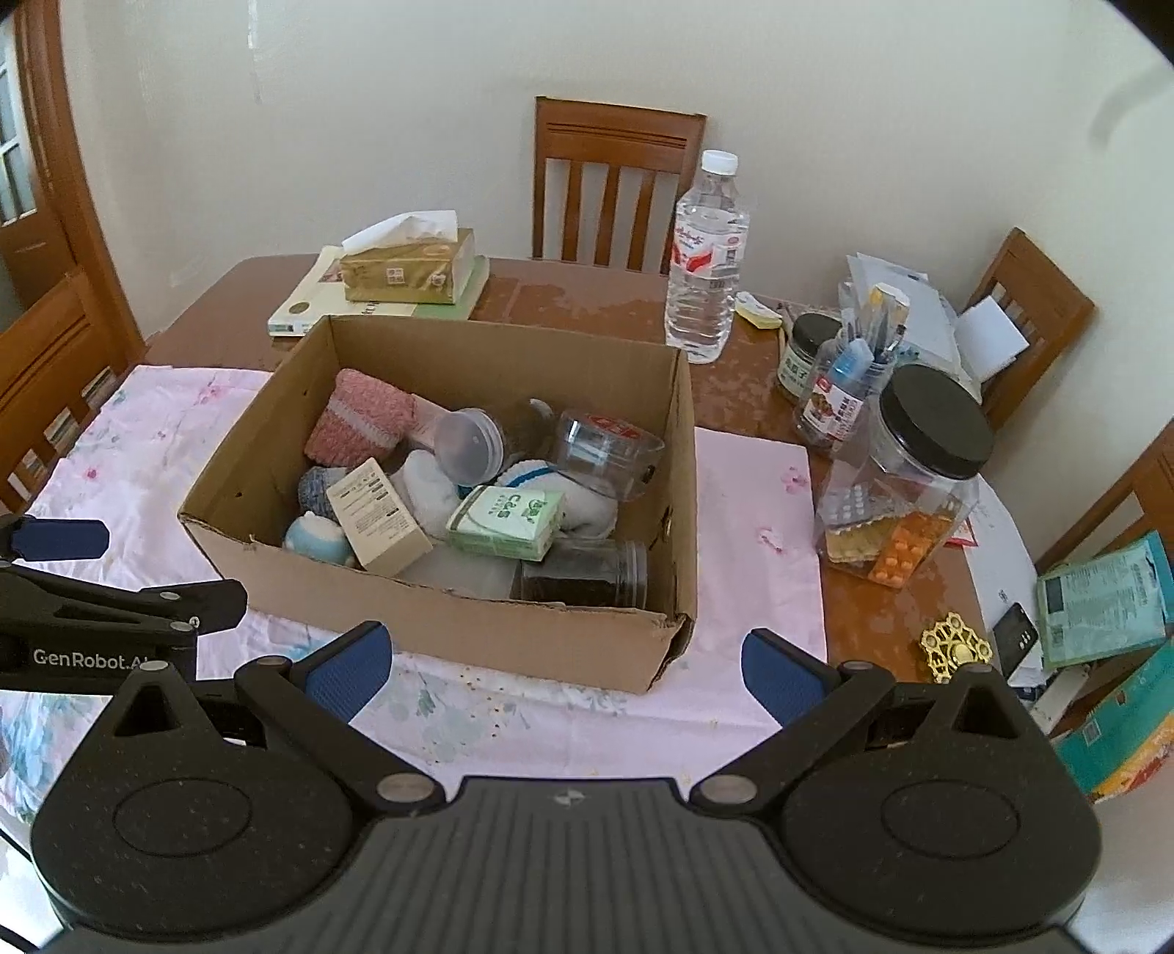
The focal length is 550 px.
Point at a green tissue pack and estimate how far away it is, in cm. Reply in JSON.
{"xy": [499, 521], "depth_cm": 32.2}
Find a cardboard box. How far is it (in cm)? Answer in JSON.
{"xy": [238, 511], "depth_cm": 31.8}
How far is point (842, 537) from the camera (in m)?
0.385
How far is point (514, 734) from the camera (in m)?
0.305
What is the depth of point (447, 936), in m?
0.035
